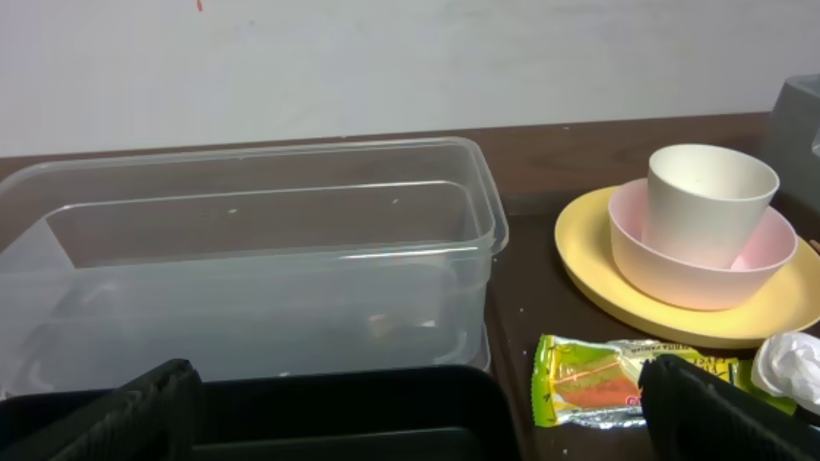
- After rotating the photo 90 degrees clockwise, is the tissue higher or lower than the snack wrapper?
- Lower.
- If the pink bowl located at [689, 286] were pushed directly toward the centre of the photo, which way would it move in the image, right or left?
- Left.
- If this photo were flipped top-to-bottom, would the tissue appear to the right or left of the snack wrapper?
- Right.
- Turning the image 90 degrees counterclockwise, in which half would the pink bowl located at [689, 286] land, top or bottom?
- Top.
